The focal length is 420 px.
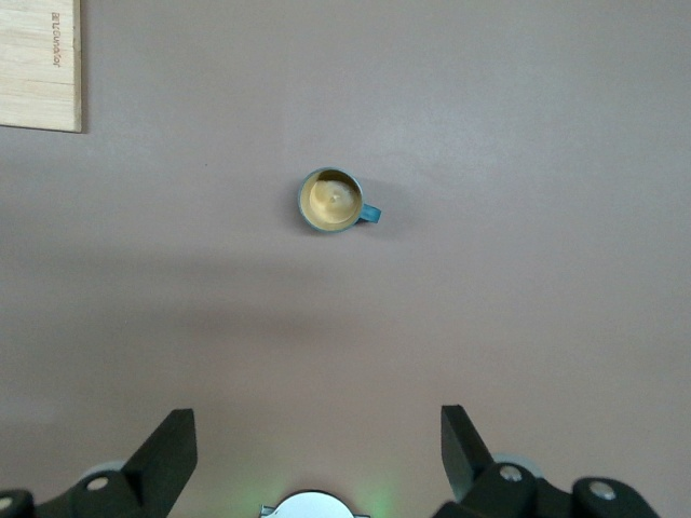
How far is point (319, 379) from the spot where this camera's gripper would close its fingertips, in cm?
51.8

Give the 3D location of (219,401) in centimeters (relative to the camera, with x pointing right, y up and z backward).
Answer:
(-20.9, -23.0, -67.6)

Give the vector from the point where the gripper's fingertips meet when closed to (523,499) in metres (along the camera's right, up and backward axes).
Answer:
(0.051, 0.005, 0.069)

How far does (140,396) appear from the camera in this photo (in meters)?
0.679

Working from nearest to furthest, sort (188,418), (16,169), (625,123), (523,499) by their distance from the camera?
1. (523,499)
2. (188,418)
3. (625,123)
4. (16,169)

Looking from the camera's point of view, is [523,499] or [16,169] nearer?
[523,499]

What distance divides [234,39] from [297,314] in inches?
16.08

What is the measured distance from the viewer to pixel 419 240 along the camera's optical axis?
623 mm

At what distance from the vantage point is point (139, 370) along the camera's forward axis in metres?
0.672

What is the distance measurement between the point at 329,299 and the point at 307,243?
0.304ft

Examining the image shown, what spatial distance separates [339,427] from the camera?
26.64 inches

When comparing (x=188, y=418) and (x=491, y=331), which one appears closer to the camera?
(x=188, y=418)

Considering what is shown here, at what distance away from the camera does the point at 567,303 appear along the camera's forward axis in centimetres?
63.1

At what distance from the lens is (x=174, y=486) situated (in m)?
0.131

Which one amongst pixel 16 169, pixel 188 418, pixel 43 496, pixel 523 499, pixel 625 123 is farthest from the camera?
pixel 43 496

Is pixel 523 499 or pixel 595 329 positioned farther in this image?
pixel 595 329

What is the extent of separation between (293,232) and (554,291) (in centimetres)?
40.4

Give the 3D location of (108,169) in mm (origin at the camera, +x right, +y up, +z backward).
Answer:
(-358, 136, -619)

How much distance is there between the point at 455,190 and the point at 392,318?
21.4 cm

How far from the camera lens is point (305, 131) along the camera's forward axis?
0.602 metres

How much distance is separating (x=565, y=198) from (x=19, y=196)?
0.817 m

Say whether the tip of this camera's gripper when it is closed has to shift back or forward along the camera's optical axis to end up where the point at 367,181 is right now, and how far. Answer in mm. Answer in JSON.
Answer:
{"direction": "forward", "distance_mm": 448}

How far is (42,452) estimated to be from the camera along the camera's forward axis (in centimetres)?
70.1

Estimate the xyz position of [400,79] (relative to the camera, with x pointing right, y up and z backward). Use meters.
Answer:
(0.073, 0.256, -0.586)

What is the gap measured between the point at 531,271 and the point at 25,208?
2.544 ft

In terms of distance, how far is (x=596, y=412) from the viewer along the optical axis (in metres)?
0.658

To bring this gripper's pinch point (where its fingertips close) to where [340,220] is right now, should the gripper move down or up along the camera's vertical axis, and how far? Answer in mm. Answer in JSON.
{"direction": "up", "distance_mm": 119}
